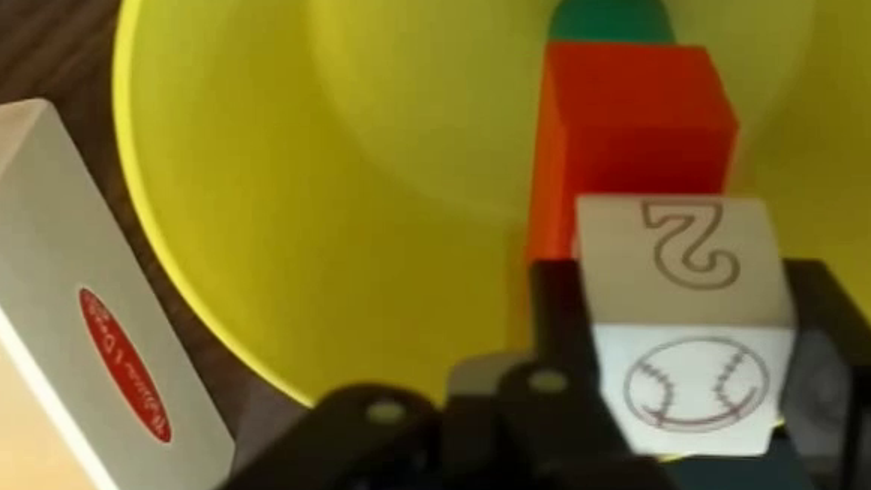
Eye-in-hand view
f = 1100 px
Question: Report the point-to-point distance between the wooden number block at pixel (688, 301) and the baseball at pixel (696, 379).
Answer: 12 millimetres

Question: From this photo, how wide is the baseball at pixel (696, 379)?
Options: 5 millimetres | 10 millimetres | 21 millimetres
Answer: 21 millimetres

